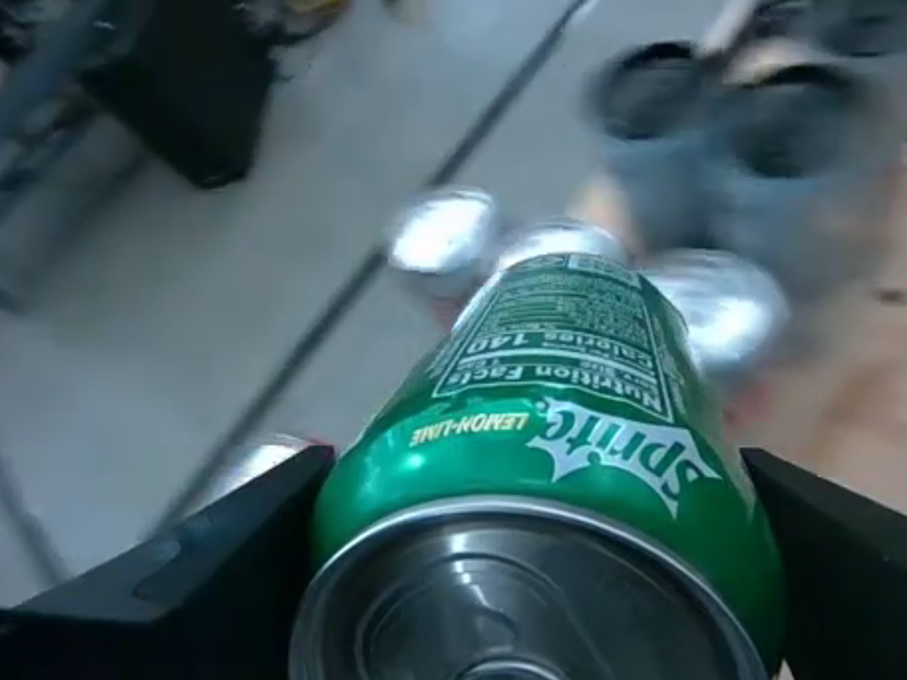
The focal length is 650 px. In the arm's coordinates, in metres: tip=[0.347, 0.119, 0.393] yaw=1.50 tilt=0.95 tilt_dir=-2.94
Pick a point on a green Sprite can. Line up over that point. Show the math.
Green Sprite can: pixel (547, 458)
Going straight down, the gripper lands at: (532, 475)
Offset right in the image ≈ 0.012 m
Offset up in the image ≈ -0.013 m, after correcting for the viewing angle (in raw pixels, the point is above the landing spot)
Image right, in the arm's axes = (cos(yaw), sin(yaw)) = (cos(1.50), sin(1.50)) = (0.071, 0.997)
Image up, in the arm's axes = (-sin(yaw), cos(yaw)) = (-0.997, 0.071)
Move = offset right · image right + offset up · image up = 0.012 · (0.071, 0.997) + (-0.013) · (-0.997, 0.071) = (0.014, 0.011) m
New position = tip + move = (0.347, 0.119) + (0.014, 0.011) = (0.361, 0.130) m
Distance to move = √(0.014² + 0.011²) = 0.018 m
Already lined up (within 0.02 m)? 0.018 < 0.02, so yes
